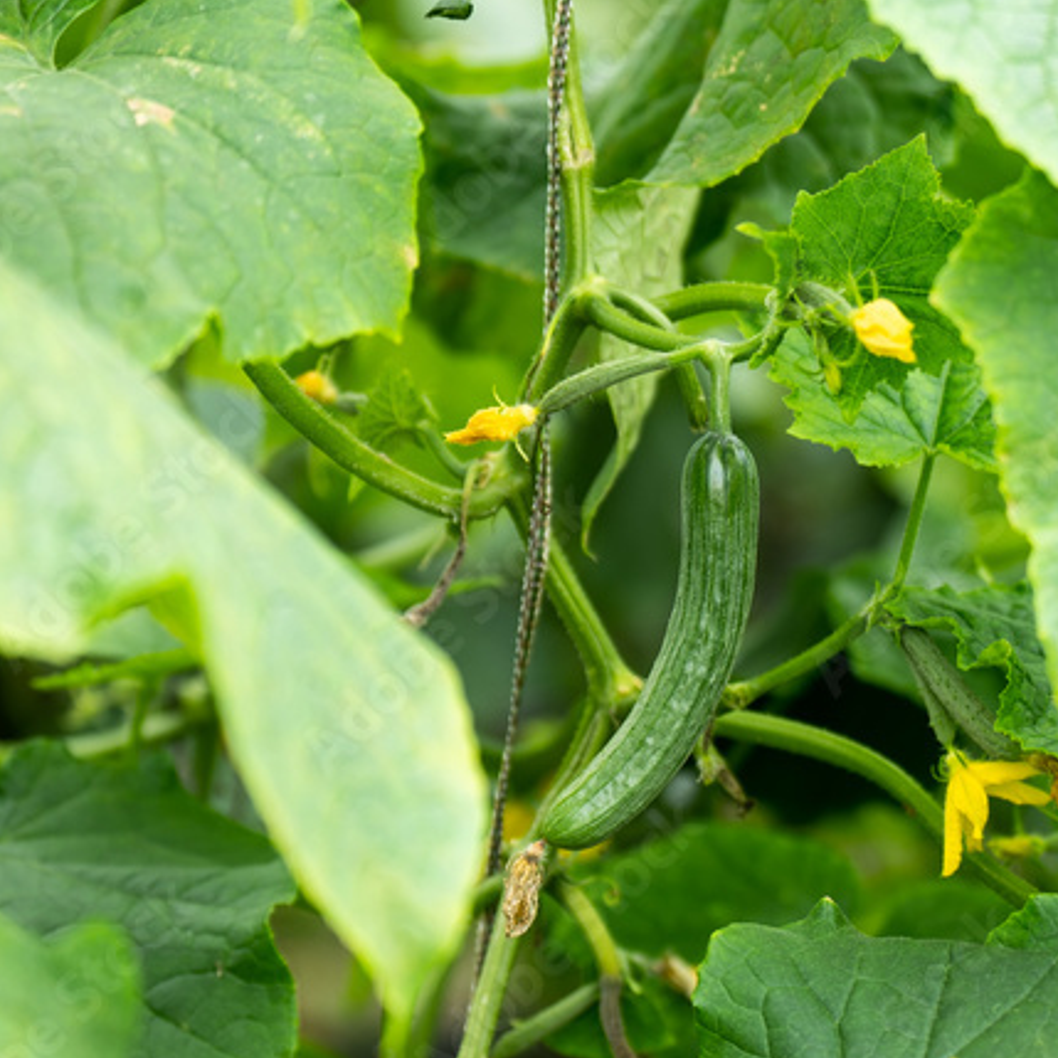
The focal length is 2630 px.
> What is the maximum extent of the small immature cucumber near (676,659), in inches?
3.8
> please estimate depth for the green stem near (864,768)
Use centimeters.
66.8
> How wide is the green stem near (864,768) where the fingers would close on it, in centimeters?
0.7
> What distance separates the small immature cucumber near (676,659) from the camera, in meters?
0.597
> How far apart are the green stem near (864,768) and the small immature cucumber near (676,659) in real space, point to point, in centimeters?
9.0
